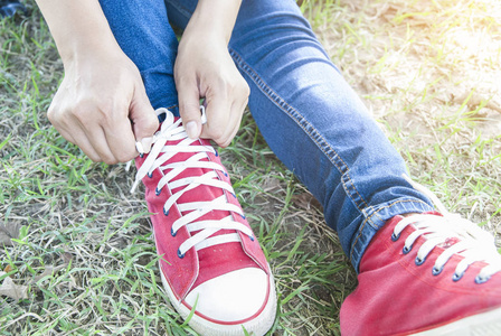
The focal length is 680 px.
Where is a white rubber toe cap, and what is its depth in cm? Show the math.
Location: (232, 295)
Endpoints: (188, 304), (268, 285)
Size in the image = √((268 − 188)² + (304 − 285)²) = 82 px
Actual size ≈ 7.5 cm
Depth = focal length × actual size / size in the image = 680 × 7.5 / 82 = 62.2 cm
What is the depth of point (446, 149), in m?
0.826
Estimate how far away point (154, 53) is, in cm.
68.9
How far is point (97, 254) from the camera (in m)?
0.684
